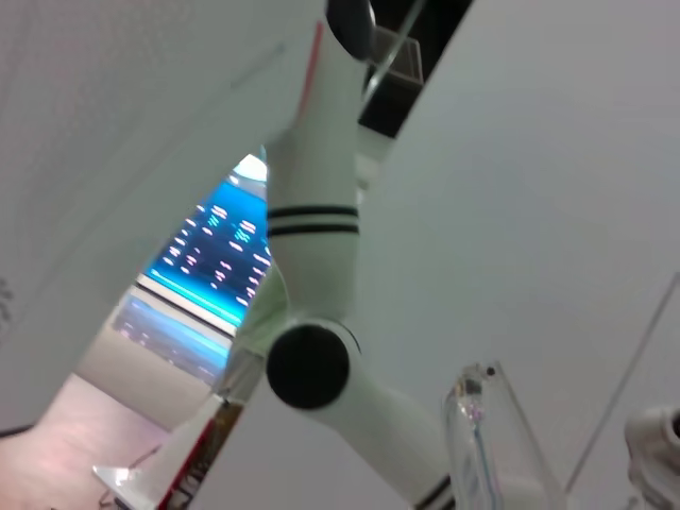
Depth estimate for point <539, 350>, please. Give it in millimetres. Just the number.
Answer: 735
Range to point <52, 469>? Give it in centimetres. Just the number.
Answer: 180.9
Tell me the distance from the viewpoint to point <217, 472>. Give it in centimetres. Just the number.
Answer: 75.4
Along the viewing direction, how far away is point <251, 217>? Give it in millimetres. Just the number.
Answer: 3920
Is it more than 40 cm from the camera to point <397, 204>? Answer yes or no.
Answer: yes
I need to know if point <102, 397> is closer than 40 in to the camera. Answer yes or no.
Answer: no
